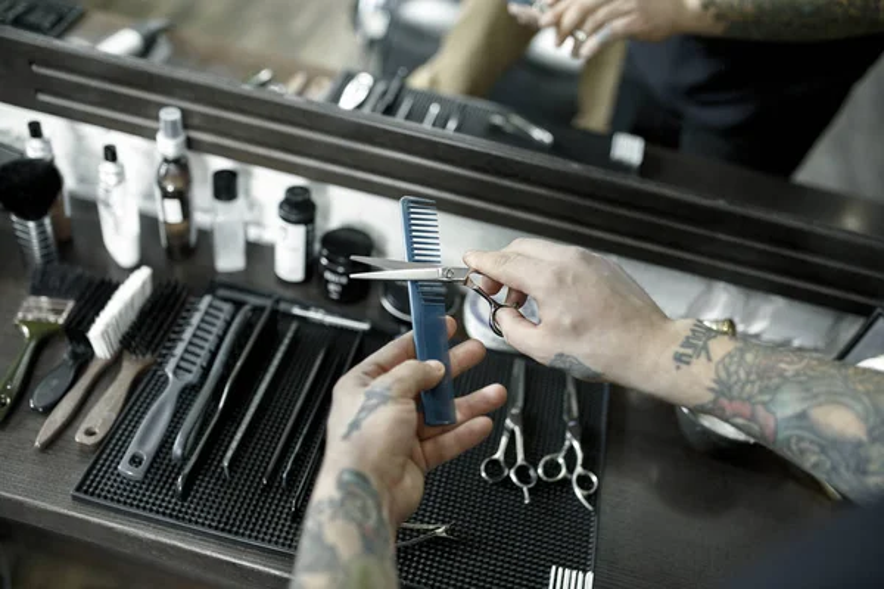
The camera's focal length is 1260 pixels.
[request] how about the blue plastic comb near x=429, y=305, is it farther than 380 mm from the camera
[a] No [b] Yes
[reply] [b]
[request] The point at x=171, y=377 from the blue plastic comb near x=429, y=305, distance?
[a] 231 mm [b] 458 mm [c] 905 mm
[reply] [a]
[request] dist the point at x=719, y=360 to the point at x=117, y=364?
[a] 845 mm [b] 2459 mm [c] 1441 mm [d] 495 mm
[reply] [d]
